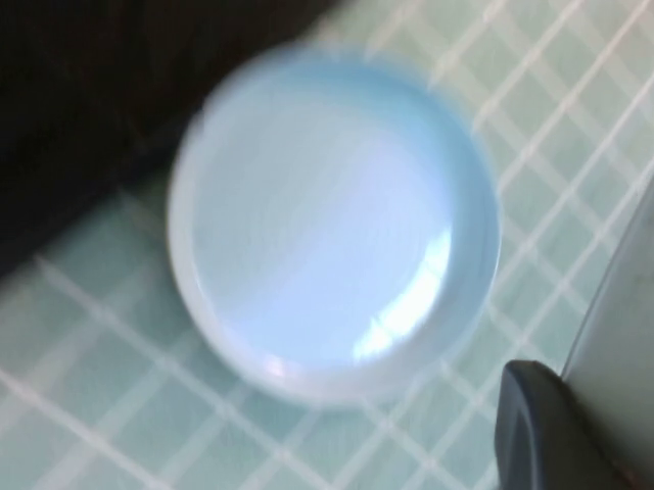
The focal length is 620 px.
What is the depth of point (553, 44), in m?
0.453
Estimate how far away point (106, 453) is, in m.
0.316
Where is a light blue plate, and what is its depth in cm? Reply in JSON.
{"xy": [332, 218], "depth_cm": 35.6}
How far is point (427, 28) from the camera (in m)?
0.411
